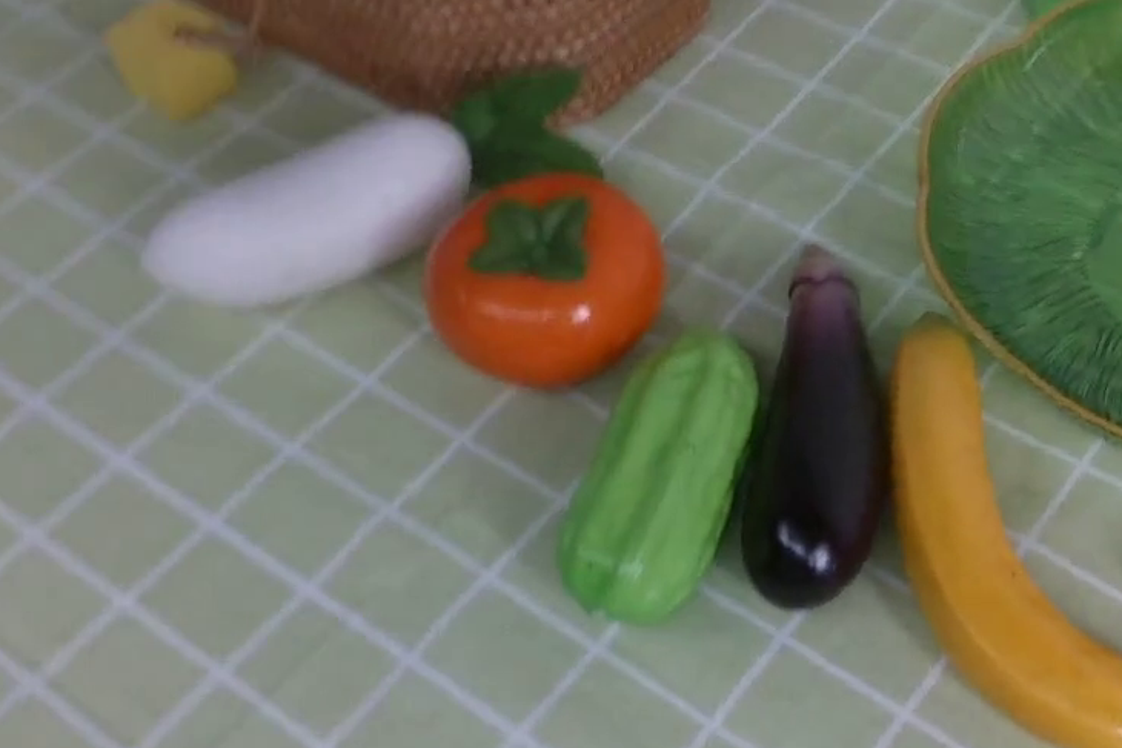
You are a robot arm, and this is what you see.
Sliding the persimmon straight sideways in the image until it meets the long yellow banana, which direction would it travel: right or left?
Right
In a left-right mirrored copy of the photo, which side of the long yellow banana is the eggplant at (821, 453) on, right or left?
Right
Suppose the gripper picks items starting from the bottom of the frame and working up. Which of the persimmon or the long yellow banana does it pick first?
The long yellow banana
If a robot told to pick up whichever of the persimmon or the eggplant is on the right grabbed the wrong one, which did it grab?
The persimmon
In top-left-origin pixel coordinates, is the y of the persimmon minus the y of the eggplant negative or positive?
Negative
